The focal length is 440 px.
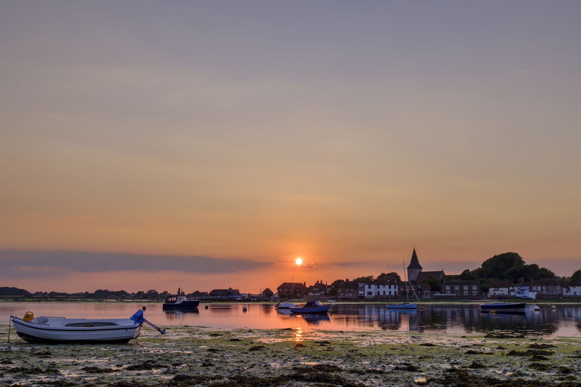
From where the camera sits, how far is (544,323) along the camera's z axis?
57.1m

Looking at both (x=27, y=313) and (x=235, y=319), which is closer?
(x=27, y=313)

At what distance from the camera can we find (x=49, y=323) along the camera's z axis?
31.8 metres

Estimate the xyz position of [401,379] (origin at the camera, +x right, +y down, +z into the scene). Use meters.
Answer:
(4.49, 7.58, 17.94)

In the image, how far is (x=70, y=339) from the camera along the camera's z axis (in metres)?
29.3

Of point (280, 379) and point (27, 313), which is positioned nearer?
point (280, 379)

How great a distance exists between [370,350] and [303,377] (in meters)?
10.7

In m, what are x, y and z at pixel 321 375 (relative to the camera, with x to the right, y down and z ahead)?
(1.31, 7.55, 18.34)

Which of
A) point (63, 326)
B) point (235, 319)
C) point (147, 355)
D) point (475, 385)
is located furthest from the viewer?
point (235, 319)

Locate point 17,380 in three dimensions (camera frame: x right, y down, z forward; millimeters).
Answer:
(-10517, 7237, 17190)

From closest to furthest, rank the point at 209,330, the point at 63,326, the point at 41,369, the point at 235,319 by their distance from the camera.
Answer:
the point at 41,369 < the point at 63,326 < the point at 209,330 < the point at 235,319

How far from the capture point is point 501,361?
22.3 m

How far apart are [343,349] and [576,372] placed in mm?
12760

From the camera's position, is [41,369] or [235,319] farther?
[235,319]

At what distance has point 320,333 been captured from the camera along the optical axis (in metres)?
42.2

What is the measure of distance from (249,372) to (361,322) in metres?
43.3

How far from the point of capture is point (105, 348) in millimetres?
27400

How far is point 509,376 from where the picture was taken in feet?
60.7

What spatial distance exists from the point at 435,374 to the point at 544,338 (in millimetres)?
22543

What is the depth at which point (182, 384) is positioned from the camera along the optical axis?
654 inches

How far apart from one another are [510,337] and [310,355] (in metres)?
21.4

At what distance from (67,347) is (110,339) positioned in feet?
8.83

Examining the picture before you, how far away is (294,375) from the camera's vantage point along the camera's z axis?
18.4 meters
